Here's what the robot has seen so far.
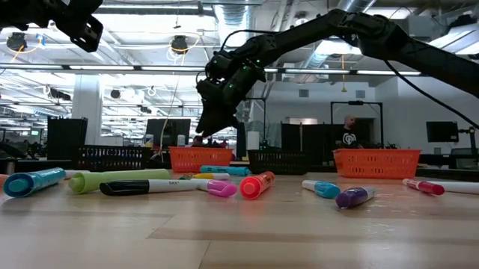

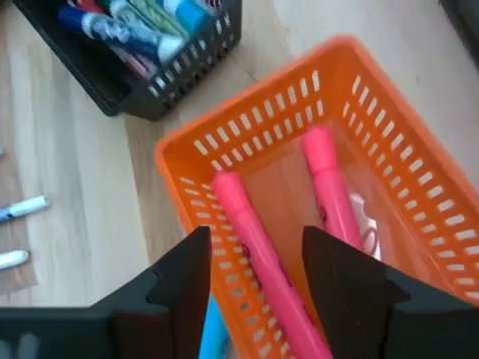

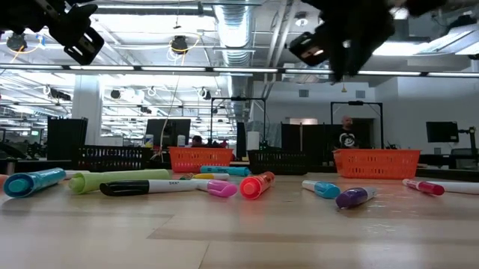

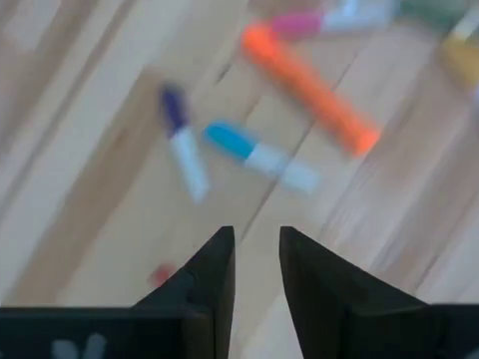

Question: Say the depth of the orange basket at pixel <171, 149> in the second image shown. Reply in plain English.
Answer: Roughly 16.4 cm from the viewpoint.

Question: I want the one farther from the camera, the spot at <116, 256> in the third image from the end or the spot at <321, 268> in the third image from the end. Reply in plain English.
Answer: I'd go with the spot at <116, 256> in the third image from the end.

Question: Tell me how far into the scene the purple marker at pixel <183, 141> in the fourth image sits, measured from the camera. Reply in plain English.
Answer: Approximately 23.5 cm.

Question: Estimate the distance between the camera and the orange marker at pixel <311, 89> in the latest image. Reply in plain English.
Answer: It's roughly 22.6 cm from the lens.

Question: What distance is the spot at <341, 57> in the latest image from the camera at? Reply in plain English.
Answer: Its depth is about 23.9 cm.

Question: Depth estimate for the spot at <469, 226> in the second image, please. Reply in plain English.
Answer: It's 13.4 cm away.

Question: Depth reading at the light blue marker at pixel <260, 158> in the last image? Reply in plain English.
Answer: Looks like 23.3 cm.

